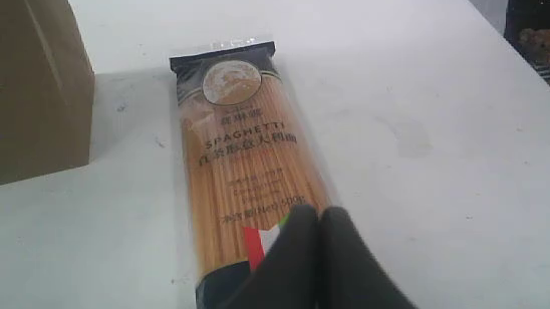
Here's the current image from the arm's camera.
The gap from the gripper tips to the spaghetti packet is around 223 millimeters.
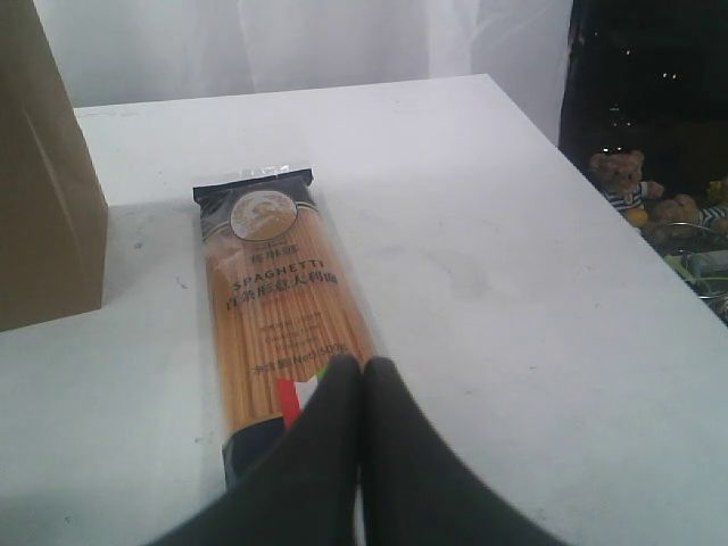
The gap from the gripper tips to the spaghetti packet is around 220 millimeters.
